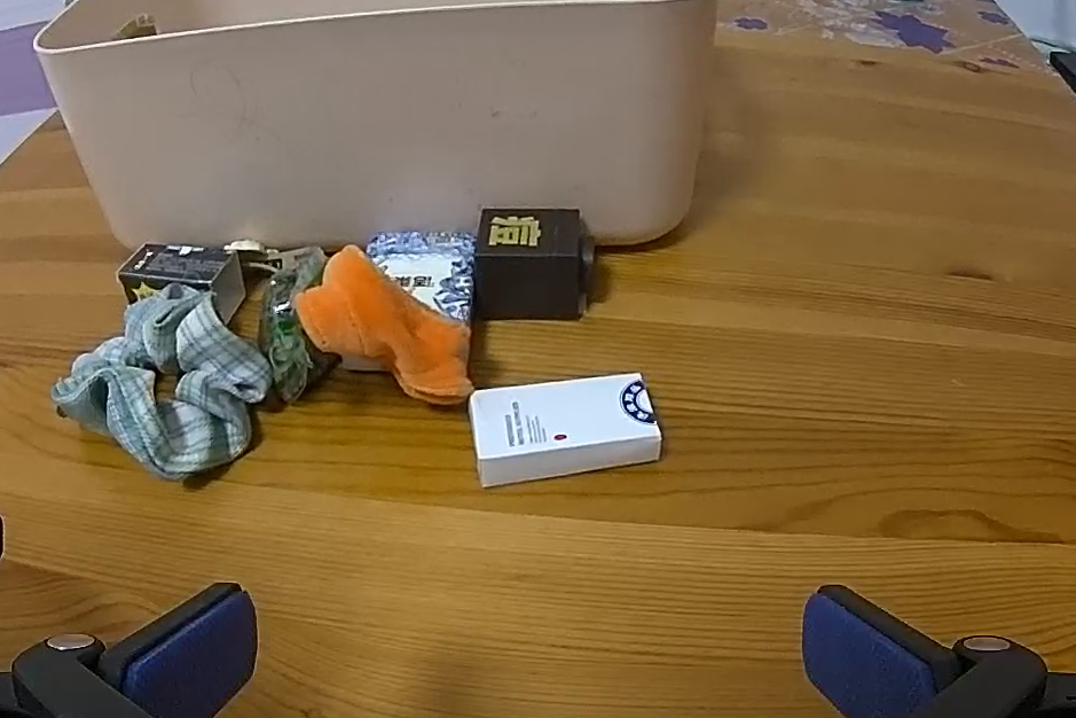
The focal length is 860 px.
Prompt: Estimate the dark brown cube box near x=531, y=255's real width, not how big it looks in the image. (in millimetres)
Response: about 44 mm

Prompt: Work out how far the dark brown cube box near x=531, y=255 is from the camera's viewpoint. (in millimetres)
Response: about 315 mm

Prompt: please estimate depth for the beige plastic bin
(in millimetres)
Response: about 289 mm

